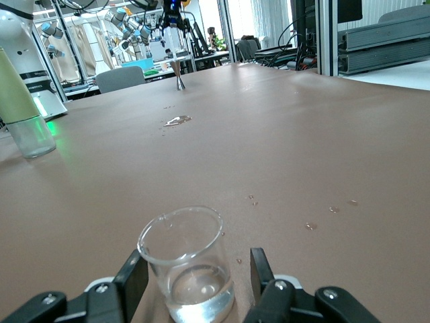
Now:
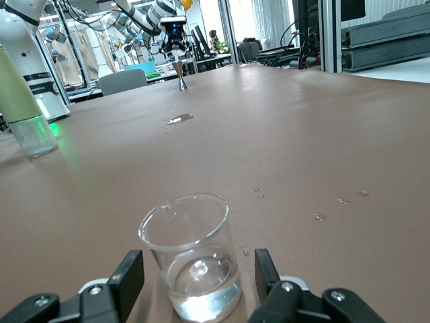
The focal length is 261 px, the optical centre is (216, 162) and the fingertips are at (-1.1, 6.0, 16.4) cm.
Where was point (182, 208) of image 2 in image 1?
[178, 220]
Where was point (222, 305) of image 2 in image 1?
[216, 312]
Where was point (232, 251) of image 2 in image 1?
[225, 259]
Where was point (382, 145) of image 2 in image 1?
[374, 153]
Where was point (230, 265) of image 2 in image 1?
[224, 273]
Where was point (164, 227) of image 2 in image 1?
[162, 238]
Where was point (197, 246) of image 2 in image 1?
[193, 258]
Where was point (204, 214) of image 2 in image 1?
[199, 227]
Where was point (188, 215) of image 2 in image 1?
[184, 227]
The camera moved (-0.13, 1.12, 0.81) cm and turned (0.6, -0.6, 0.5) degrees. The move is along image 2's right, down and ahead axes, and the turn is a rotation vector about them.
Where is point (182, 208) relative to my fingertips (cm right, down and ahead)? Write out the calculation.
In image 1: (178, 220)
Lens distortion: small
Without the rotation = (178, 220) rotated by (-0.6, 0.6, -0.5) degrees = (181, 223)
Shift in y = 223 − 208 = 15 px
Pixels from centre = 223 − 162 = 61 px
Depth = (focal length × move down − pixels from centre × move ahead) / shift = (261 × 1.12 − 61 × 0.81) / 15 = (292.32 − 49.41) / 15 = 242.91 / 15 = 16.2 cm
Right of the camera = (x − centre x) × depth / focal length = (182 − 216) × 16.2 / 261 = -2.1 cm
Down from the camera = (y − centre y) × depth / focal length = (208 − 162) × 16.2 / 261 = 2.9 cm
Offset = (right, down, depth) − fingertips = (-2.1, 2.9, 16.2) − (-1.1, 6.0, 16.4) = (-1.0, -3.1, -0.2) cm
Is that point where the fingertips would close? no
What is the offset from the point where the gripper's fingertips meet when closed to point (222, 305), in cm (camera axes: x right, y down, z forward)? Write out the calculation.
In image 1: (216, 312)
Lens distortion: small
Without the rotation = (216, 312) rotated by (-0.6, 0.6, -0.5) degrees = (220, 316)
Shift in y = 316 − 305 = 11 px
Pixels from centre = 316 − 162 = 154 px
Depth = (focal length × move down − pixels from centre × move ahead) / shift = (261 × 1.12 − 154 × 0.81) / 11 = (292.32 − 124.74) / 11 = 167.58 / 11 = 15.2 cm
Right of the camera = (x − centre x) × depth / focal length = (222 − 216) × 15.2 / 261 = 0.3 cm
Down from the camera = (y − centre y) × depth / focal length = (305 − 162) × 15.2 / 261 = 8.3 cm
Offset = (right, down, depth) − fingertips = (0.3, 8.3, 15.2) − (-1.1, 6.0, 16.4) = (1.4, 2.3, -1.2) cm
Is that point where the fingertips would close? no
